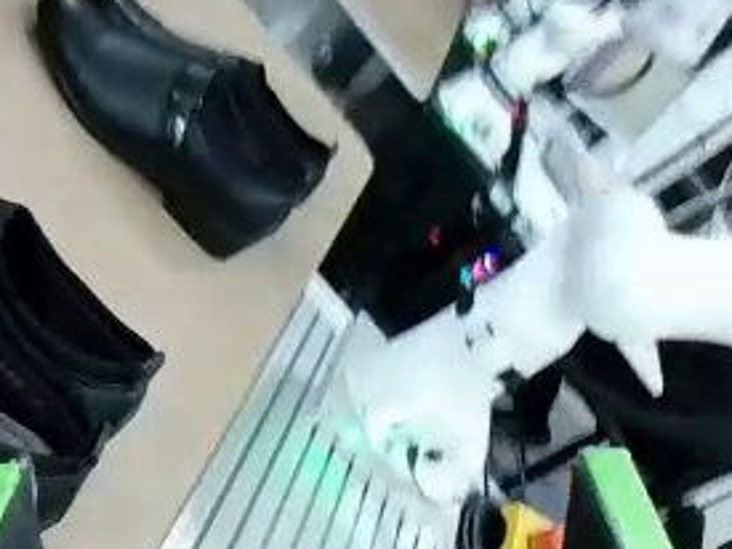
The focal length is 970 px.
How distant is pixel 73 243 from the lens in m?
0.648

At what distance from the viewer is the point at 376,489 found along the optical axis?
1.050 m

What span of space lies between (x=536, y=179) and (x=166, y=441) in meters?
1.794

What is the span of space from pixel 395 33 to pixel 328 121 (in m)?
0.941

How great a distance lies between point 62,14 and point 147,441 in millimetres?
355

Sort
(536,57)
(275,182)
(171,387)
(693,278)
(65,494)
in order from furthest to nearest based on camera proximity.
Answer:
(536,57)
(693,278)
(275,182)
(171,387)
(65,494)

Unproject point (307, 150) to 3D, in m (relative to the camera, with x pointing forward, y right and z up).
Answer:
(0.823, -0.050, 0.106)

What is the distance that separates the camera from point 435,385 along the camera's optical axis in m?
1.051

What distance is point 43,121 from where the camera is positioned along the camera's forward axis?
2.271ft

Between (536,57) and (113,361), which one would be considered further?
(536,57)

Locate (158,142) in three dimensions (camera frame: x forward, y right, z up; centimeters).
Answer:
(72.9, -16.0, 10.1)

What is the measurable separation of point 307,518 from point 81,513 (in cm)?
43.2

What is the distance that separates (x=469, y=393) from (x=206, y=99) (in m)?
0.477

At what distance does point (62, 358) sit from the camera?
0.452 meters

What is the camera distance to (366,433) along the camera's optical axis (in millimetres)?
1060

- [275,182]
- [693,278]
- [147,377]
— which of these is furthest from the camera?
[693,278]

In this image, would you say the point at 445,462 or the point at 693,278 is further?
the point at 445,462

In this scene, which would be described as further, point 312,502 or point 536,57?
point 536,57

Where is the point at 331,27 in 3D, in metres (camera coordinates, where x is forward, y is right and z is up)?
(2.143, -0.076, 0.558)

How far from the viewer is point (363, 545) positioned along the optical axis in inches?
38.25

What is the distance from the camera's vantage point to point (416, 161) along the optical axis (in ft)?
7.147

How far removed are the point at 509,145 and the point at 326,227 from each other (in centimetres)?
125.6

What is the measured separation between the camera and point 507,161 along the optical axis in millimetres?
2139
